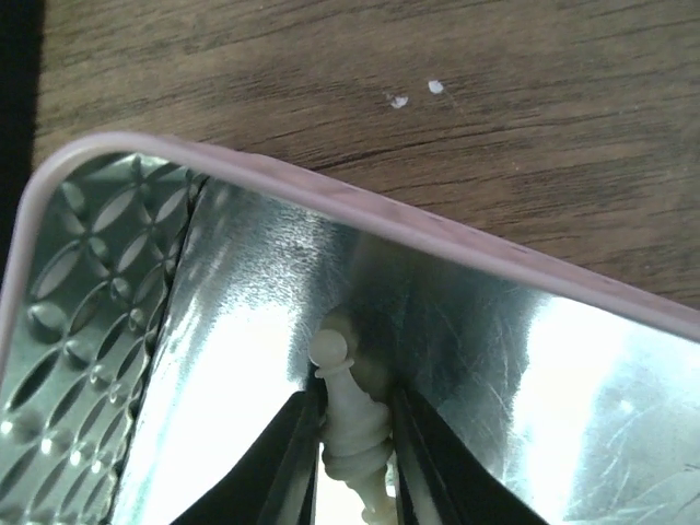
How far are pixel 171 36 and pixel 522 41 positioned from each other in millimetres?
74

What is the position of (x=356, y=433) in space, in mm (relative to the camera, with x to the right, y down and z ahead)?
(2, 36, 89)

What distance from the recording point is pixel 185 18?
0.091m

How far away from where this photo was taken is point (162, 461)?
10.7 cm

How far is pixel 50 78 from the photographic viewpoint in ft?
0.313

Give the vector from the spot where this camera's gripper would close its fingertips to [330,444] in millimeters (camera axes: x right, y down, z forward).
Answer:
(-5, 4, -6)

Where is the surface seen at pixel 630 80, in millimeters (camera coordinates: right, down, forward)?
(56, -36, 84)

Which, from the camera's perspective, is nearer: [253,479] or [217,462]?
[253,479]

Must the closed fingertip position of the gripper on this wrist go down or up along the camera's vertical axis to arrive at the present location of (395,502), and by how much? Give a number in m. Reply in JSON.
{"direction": "down", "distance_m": 0.019}

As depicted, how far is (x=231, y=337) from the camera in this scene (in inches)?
3.90

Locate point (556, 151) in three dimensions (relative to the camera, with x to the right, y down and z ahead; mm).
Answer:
(43, -23, 88)

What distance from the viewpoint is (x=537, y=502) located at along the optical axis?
9.9 centimetres

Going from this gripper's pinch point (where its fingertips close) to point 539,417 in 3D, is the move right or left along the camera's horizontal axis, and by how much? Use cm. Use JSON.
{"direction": "right", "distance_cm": 4.1}

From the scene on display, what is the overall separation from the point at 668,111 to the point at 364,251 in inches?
2.64

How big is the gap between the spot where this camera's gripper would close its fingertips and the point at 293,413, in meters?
0.020

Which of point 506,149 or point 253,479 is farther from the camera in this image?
point 506,149

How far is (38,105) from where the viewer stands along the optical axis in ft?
0.317

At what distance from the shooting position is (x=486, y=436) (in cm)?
9.8

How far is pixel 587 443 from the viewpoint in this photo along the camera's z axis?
9.5 centimetres

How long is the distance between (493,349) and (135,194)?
3.02 inches

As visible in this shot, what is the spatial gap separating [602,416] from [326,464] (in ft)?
0.202

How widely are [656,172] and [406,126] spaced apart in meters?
0.052

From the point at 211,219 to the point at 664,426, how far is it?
0.359ft

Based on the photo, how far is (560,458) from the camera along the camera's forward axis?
9.6 centimetres

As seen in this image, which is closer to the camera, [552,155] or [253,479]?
[253,479]
